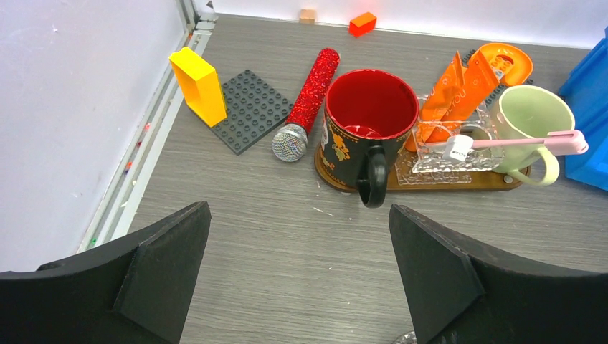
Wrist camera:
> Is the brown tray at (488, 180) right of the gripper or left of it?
Right
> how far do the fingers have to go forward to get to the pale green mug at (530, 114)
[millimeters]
About 240 mm
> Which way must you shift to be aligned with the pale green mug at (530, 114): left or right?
Right
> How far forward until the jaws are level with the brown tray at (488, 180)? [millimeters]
About 180 mm
